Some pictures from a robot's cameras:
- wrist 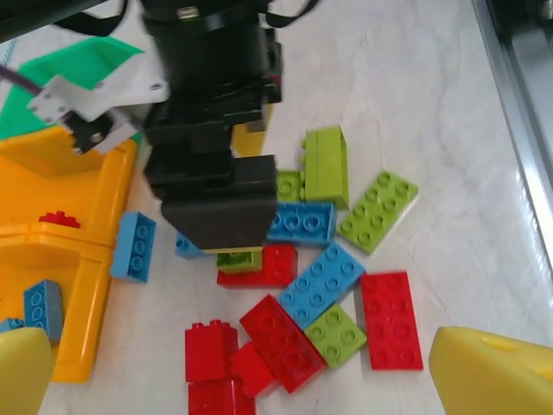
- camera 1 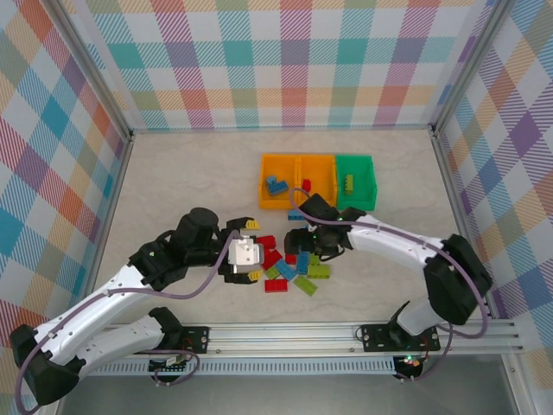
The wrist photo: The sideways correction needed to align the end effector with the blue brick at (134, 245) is 10 centimetres to the left.
